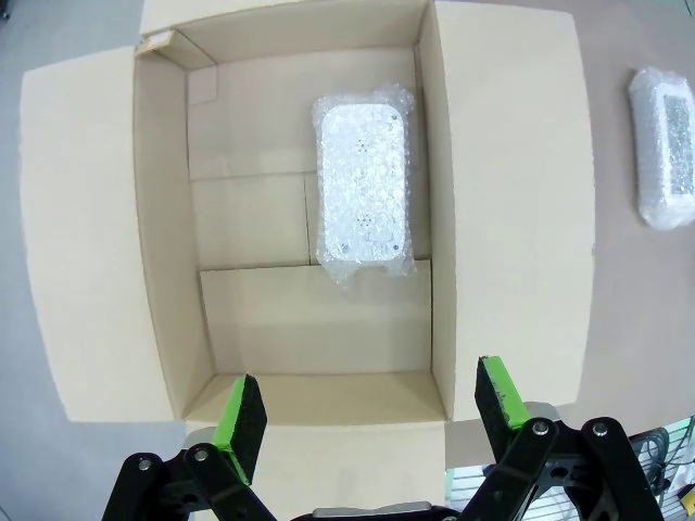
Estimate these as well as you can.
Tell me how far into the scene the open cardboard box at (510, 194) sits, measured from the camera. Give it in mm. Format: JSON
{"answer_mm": 273}
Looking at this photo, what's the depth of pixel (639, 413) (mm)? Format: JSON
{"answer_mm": 415}
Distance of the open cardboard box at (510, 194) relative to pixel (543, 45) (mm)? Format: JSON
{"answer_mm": 126}
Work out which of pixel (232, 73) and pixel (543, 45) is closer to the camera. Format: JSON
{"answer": "pixel (543, 45)"}
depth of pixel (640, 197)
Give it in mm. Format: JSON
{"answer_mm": 350}
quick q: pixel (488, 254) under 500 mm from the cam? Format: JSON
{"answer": true}
